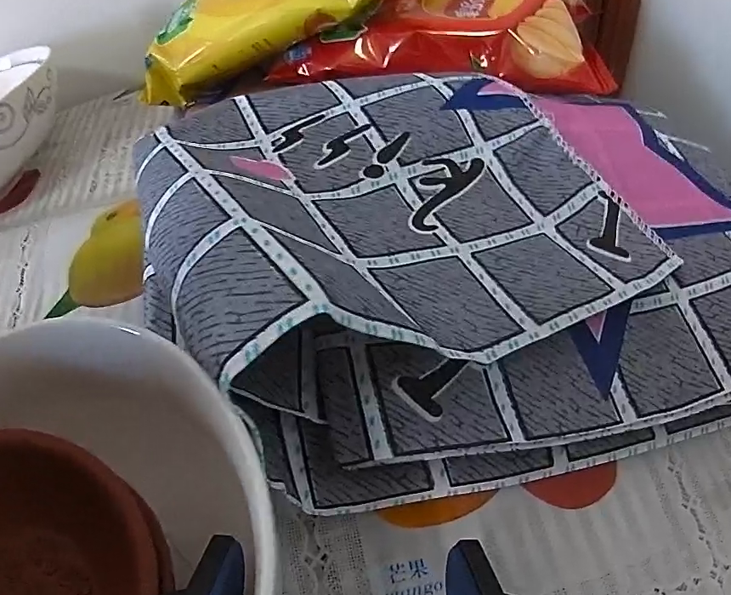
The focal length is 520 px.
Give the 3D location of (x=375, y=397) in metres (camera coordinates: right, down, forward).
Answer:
(0.003, 0.028, 0.144)

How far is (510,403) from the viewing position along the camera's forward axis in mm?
148

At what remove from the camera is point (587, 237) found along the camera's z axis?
183mm

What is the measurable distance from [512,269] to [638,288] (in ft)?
0.144

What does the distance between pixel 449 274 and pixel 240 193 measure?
0.224 feet

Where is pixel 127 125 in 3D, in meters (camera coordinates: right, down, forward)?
(-0.159, -0.127, 0.325)

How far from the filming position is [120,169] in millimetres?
282

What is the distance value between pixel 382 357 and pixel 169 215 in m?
0.077

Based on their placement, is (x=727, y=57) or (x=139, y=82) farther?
(x=139, y=82)

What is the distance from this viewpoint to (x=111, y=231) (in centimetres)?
23.0

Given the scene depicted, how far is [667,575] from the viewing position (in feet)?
0.408

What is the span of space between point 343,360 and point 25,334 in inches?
3.55

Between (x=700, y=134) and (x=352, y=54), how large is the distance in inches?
11.43

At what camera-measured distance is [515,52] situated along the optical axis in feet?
0.834

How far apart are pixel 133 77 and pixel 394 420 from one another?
0.397 metres

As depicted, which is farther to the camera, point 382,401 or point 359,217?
point 359,217

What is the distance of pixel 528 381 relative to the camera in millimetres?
153

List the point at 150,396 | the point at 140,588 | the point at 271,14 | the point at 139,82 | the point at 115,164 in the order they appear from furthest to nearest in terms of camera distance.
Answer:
1. the point at 139,82
2. the point at 115,164
3. the point at 271,14
4. the point at 150,396
5. the point at 140,588

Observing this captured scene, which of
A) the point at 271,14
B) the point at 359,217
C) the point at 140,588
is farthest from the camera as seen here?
the point at 271,14

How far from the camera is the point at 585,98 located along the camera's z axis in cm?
24.2

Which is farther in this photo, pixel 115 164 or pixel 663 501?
pixel 115 164

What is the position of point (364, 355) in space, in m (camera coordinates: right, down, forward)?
(0.000, 0.017, 0.153)

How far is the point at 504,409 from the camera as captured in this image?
146 mm
